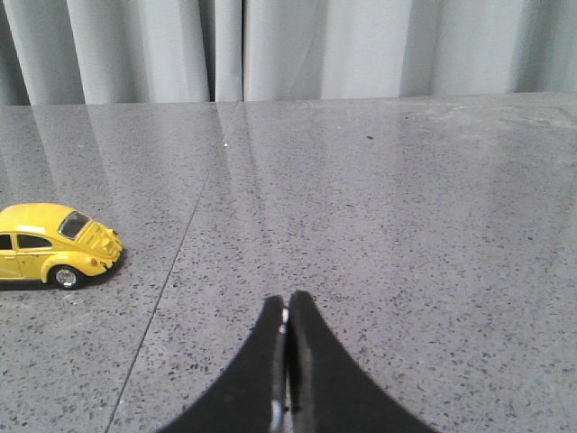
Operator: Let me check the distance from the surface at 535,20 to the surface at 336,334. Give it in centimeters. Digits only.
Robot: 61.4
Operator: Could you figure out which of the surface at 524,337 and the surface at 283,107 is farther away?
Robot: surface at 283,107
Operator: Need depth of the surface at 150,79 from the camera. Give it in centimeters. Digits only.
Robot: 66.9
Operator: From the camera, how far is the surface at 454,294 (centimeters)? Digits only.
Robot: 25.1
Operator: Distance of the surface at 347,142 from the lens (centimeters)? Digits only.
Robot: 49.1
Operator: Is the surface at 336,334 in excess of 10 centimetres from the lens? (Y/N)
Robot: Y
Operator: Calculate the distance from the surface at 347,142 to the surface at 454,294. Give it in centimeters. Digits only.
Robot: 26.9
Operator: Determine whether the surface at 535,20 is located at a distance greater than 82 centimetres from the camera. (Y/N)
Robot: N
